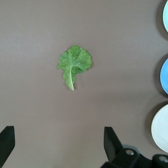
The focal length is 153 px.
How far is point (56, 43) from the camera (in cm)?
60.4
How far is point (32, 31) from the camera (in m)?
0.602
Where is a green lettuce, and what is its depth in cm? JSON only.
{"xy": [74, 62], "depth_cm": 59.1}
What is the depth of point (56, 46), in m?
0.605
